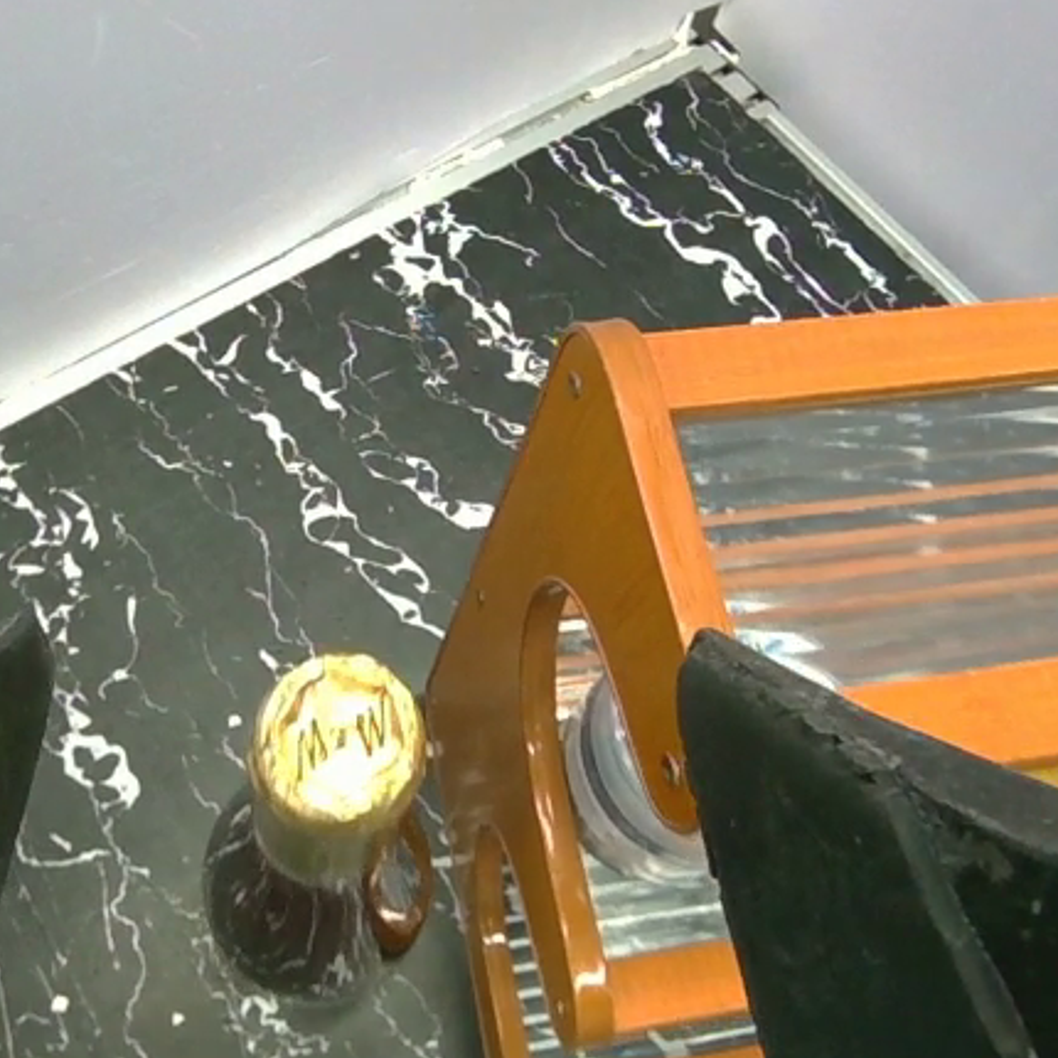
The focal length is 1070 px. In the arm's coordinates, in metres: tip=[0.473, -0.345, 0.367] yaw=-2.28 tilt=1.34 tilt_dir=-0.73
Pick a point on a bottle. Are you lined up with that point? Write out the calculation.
Bottle: at (308, 842)
Spot straight below the gripper: (346, 684)
Error right in the picture ≈ -0.005 m
Error up in the picture ≈ -0.022 m
Picture right, in the arm's axes = (cos(yaw), sin(yaw)) = (cos(-2.28), sin(-2.28)) = (-0.651, -0.759)
Picture up, in the arm's axes = (-sin(yaw), cos(yaw)) = (0.759, -0.651)
Move = error right * picture right + error up * picture up = -0.005 * (-0.651, -0.759) + (-0.022) * (0.759, -0.651) = (-0.013, 0.018) m
Goal = tip + move = (0.473, -0.345) + (-0.013, 0.018) = (0.460, -0.327) m
Length of the move = sqrt((-0.013)^2 + 0.018^2) = 0.022 m
Lined up (within 0.02 m)? 0.022 >= 0.02, so no
